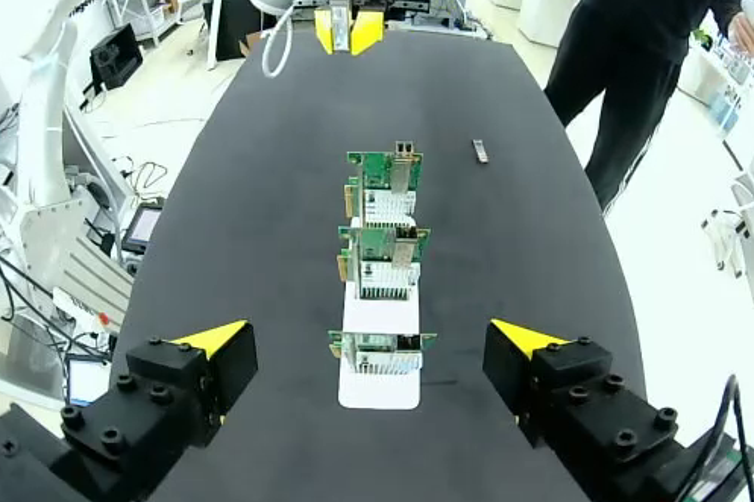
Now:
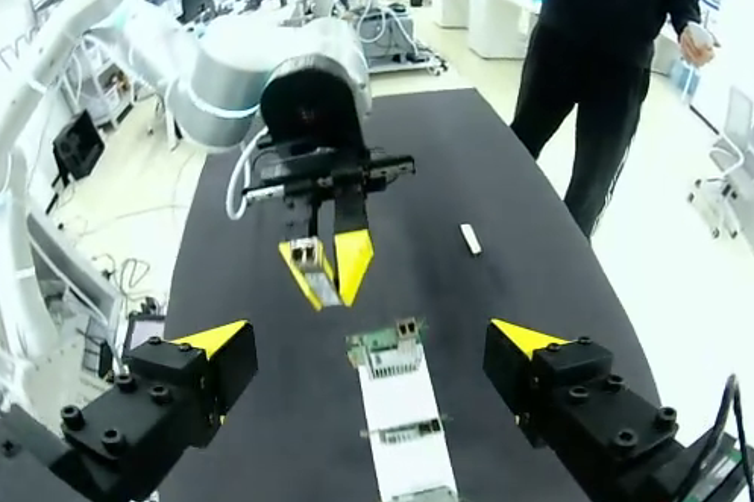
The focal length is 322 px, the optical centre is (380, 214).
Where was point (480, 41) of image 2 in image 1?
[529, 24]
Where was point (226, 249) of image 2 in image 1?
[252, 122]
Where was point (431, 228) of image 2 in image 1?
[445, 132]
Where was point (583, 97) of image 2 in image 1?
[613, 78]
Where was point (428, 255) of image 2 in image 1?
[437, 152]
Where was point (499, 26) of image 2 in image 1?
[551, 13]
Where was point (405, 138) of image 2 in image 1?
[438, 69]
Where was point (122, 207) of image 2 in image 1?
[150, 116]
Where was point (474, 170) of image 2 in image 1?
[494, 100]
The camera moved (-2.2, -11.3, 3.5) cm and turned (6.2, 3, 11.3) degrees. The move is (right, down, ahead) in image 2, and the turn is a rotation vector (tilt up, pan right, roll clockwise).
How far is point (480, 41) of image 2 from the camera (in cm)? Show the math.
Match in image 1: (529, 24)
Lens distortion: too large to triangulate
Depth by eye ≈ 272.9 cm
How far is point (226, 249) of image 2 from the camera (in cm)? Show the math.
Match in image 1: (252, 122)
Lens distortion: too large to triangulate
Depth by eye ≈ 48.2 cm
